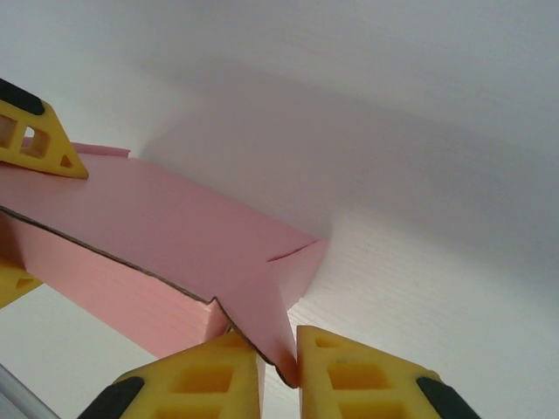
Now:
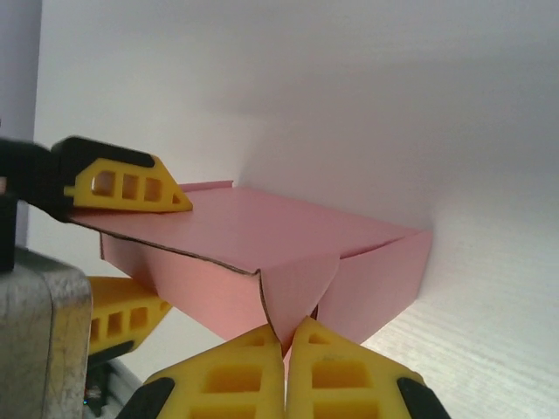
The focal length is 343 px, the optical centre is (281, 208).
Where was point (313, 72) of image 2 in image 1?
[267, 48]
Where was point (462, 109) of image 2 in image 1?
[395, 132]
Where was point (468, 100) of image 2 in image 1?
[402, 126]
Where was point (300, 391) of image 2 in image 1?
on the gripper
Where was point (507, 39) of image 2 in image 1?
[444, 85]
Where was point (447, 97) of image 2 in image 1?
[386, 117]
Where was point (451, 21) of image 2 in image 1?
[405, 51]
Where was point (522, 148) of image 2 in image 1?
[433, 180]
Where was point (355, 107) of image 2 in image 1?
[302, 99]
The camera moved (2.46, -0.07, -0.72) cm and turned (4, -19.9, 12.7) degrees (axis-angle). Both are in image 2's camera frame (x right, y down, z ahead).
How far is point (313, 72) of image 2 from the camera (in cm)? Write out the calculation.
Same point in image 1: (267, 48)
Lens distortion: small
Without the rotation = (267, 48) rotated by (-4, 19.9, -12.7) degrees = (354, 66)
Shift in x = 354 − 313 = 41 px
Pixels from centre = 354 − 281 = 73 px
Depth = (focal length × move right − pixels from centre × move ahead) ÷ shift = (343 × 2.46 − 73 × (-0.72)) ÷ 41 = (843.78 − (-52.56)) ÷ 41 = 896.34 ÷ 41 = 21.9 cm
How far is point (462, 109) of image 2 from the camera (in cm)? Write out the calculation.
Same point in image 1: (395, 132)
Lens distortion: small
Without the rotation = (395, 132) rotated by (-4, 19.9, -12.7) degrees = (524, 103)
Shift in x = 524 − 462 = 62 px
Pixels from centre = 524 − 281 = 243 px
Depth = (focal length × move right − pixels from centre × move ahead) ÷ shift = (343 × 2.46 − 243 × (-0.72)) ÷ 62 = (843.78 − (-174.96)) ÷ 62 = 1018.74 ÷ 62 = 16.4 cm
